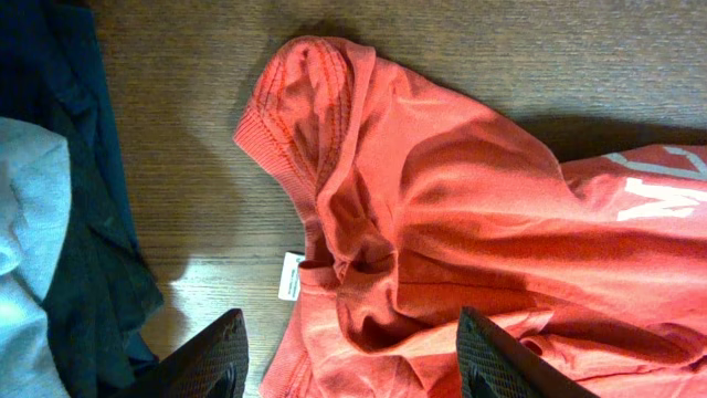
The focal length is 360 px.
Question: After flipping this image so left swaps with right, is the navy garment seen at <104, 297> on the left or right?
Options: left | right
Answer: right

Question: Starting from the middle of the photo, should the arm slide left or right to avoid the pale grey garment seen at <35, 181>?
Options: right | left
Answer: right

